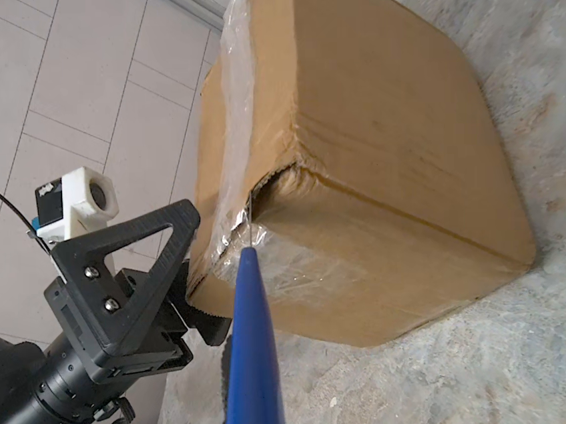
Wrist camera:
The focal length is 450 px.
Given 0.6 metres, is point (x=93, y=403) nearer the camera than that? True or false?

True

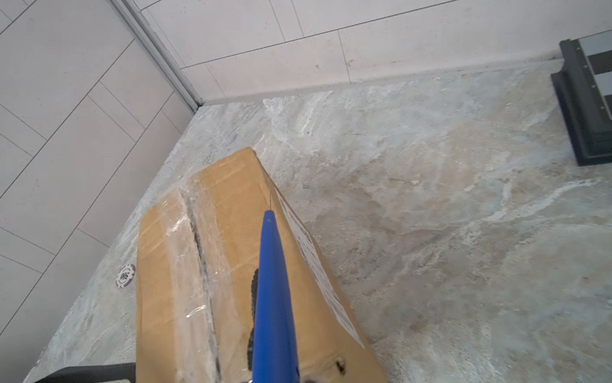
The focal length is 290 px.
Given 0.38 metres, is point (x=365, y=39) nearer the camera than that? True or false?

False

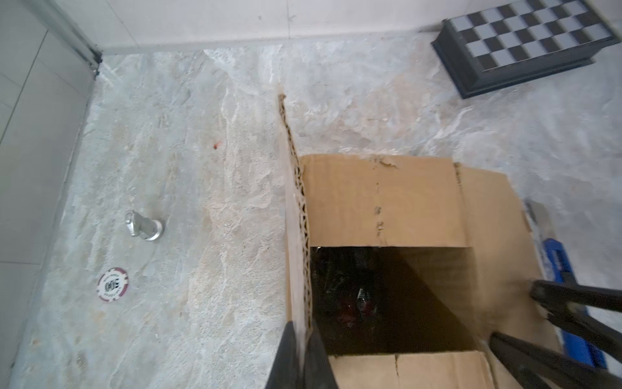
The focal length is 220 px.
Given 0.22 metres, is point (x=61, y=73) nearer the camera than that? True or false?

False

